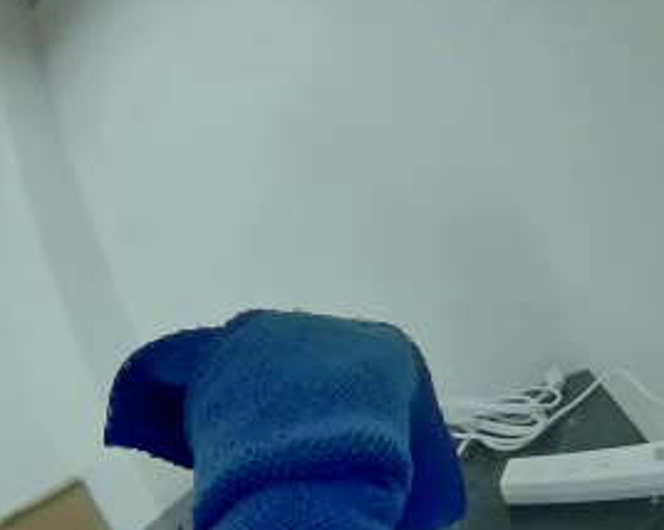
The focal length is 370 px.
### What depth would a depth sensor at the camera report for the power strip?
0.477 meters.

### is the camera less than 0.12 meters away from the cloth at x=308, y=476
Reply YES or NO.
YES.

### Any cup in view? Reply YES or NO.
NO.

